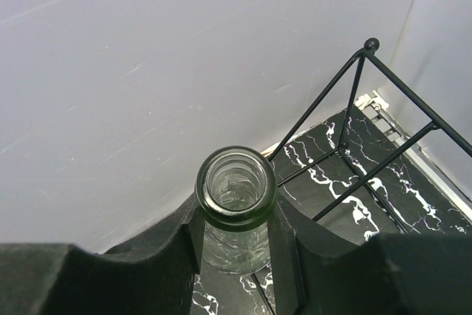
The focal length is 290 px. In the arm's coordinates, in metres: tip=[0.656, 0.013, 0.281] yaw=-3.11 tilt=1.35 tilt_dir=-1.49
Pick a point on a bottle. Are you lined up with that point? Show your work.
Bottle: pixel (235, 187)
Where the gripper would land, going straight down: (226, 194)
Offset right in the picture ≈ 0.006 m
Offset up in the picture ≈ 0.000 m
Picture right, in the arm's axes = (cos(yaw), sin(yaw)) = (cos(-3.11), sin(-3.11)) = (-1.000, -0.032)
Picture up, in the arm's axes = (-sin(yaw), cos(yaw)) = (0.032, -1.000)
Move = offset right × picture right + offset up × picture up = 0.006 × (-1.000, -0.032) + 0.000 × (0.032, -1.000) = (-0.006, 0.000) m
Goal = tip + move = (0.656, 0.013) + (-0.006, 0.000) = (0.650, 0.013) m
Length of the move = √((-0.006)² + 0.000²) = 0.006 m
Lined up (within 0.02 m)? 0.006 < 0.02, so yes
